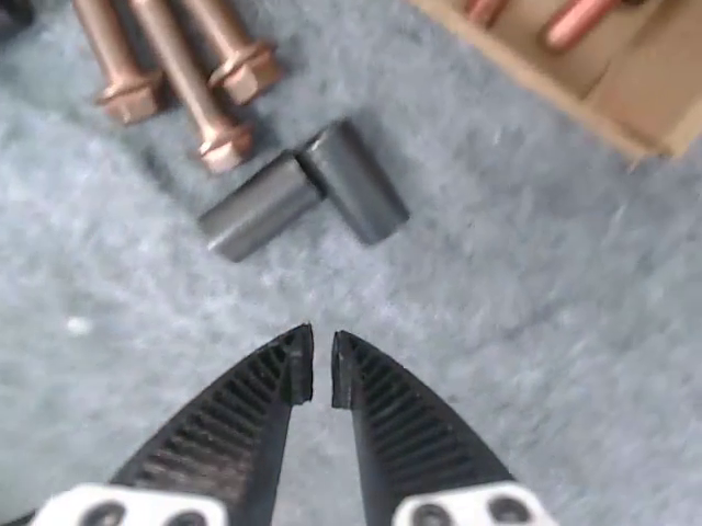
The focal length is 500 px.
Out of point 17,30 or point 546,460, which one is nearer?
point 17,30

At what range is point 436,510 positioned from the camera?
0.073m

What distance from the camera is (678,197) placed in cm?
16.1

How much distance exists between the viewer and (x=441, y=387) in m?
0.185

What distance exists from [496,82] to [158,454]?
5.09 inches

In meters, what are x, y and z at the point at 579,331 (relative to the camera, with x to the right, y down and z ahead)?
(0.083, 0.026, 0.178)

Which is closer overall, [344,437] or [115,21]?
[115,21]

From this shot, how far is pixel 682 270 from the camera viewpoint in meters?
0.170

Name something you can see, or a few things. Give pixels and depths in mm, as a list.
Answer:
- bolt heads [181,78]: 136 mm

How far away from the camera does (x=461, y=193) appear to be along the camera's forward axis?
15.8cm

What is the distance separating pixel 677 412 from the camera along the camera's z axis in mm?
193

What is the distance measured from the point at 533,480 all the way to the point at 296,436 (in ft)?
0.323

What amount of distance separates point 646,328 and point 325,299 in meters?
0.115

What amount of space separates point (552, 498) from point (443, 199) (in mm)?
139

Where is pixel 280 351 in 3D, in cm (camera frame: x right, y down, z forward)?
(-1.6, 2.2, 11.9)

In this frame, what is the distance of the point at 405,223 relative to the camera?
0.161 metres

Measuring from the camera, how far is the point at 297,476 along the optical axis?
7.79 inches
